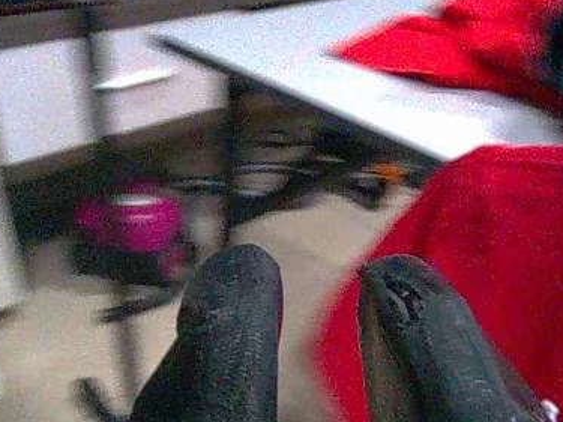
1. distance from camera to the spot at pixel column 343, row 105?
~51.5 cm
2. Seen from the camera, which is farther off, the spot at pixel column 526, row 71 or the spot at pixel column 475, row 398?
the spot at pixel column 526, row 71
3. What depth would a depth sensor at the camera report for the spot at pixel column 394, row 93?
~54.2 cm
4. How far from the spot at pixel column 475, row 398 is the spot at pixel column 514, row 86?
~53.2 cm
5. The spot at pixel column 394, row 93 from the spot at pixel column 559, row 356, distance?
~29.9 cm
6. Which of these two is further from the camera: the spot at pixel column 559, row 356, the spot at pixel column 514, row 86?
the spot at pixel column 514, row 86
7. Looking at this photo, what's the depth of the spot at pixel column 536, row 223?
~31.2 cm
